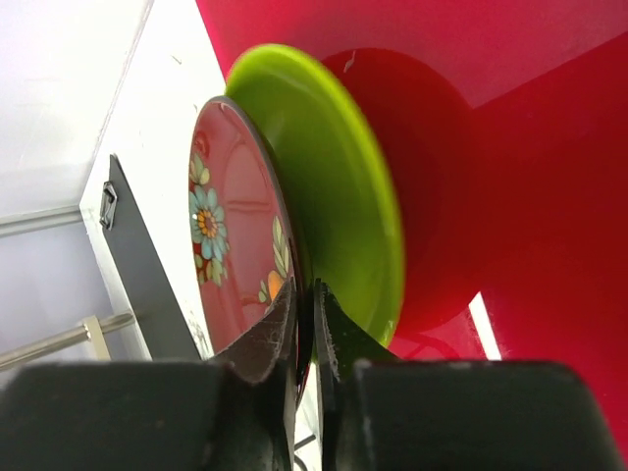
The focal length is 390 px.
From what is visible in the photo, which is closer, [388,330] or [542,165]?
[542,165]

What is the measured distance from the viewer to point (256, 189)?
184mm

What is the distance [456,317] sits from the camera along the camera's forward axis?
14.7 centimetres

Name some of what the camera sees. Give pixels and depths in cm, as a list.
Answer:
- red mat (549, 147): 10.8 cm
- dark red patterned plate (231, 226): 21.7 cm
- lime-green plate (343, 187): 15.6 cm

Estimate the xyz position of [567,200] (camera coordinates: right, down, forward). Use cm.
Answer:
(7.3, -1.0, 10.8)

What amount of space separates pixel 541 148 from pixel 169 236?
1.128ft

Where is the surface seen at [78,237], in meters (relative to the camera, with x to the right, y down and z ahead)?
(-0.469, 0.003, 0.765)

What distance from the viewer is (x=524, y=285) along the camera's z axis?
0.124m

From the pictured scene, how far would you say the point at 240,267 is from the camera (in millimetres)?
217

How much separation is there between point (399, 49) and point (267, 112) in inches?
2.65

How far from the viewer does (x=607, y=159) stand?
0.098 m

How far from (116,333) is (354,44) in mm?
664

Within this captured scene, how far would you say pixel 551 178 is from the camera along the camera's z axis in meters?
0.110

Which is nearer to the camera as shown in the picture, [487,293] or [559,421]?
[559,421]

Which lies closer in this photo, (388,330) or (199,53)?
(388,330)

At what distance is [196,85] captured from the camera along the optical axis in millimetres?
265

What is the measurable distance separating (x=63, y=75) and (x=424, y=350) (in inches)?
14.83

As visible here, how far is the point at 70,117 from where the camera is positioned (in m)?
0.415
